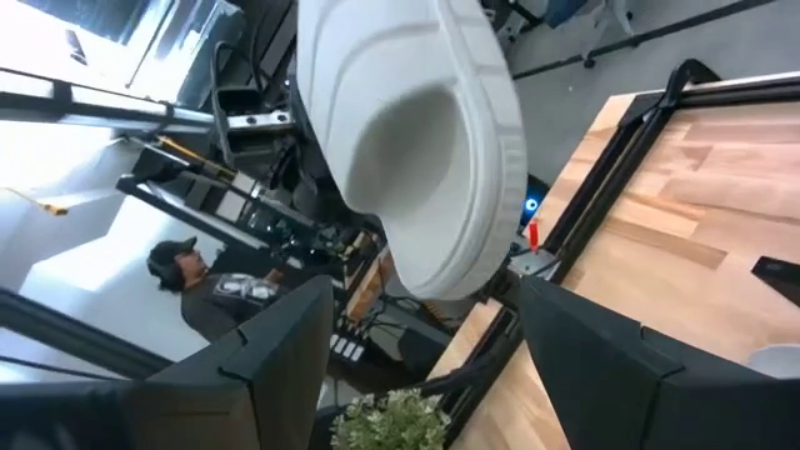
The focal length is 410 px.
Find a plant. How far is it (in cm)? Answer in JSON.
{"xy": [398, 423], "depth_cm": 52.2}
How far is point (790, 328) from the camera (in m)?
0.347
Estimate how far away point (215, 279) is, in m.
2.124
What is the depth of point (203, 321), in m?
1.998
